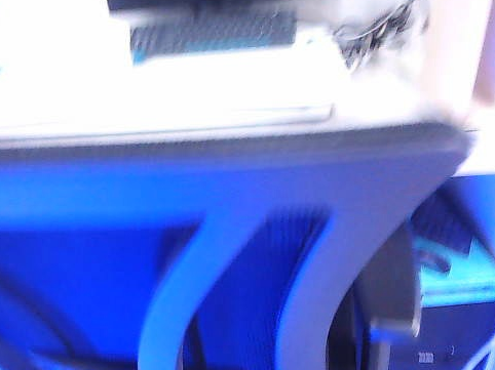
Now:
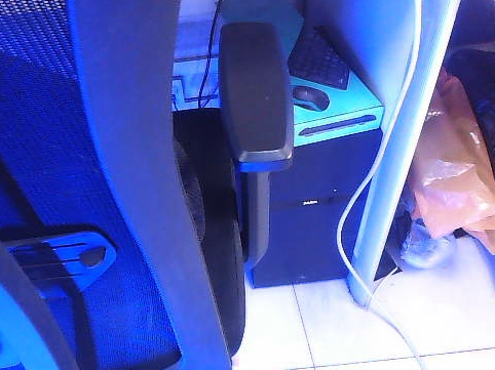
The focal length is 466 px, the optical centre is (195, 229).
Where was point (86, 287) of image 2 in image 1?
out of view
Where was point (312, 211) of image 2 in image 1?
[428, 369]
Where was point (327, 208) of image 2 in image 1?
[443, 367]
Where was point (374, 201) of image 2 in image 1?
[494, 369]
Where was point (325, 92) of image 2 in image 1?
[447, 256]
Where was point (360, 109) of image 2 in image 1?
[483, 278]
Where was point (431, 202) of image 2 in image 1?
out of view
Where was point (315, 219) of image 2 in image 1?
out of view
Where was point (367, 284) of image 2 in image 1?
out of view
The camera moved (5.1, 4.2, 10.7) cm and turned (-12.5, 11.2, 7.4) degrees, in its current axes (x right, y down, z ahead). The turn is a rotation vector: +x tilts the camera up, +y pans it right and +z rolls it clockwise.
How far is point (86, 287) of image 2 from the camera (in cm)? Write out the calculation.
Same point in image 1: out of view, so can't triangulate
Estimated depth: about 45.3 cm
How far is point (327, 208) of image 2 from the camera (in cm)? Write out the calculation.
Same point in image 1: (443, 367)
Lens distortion: small
With the camera's turn undone = (443, 367) rotated by (12.5, -11.2, -7.4) degrees = (338, 231)
Disparity in y = 231 - 208 = 23 px
Pixels from centre = 231 - 229 = 2 px
Depth = (focal length * move down - pixels from centre * move ahead) / disparity = (466 * 4.2 - 2 * 10.7) / 23 = (1957.2 - 21.4) / 23 = 1935.8 / 23 = 84.2 cm
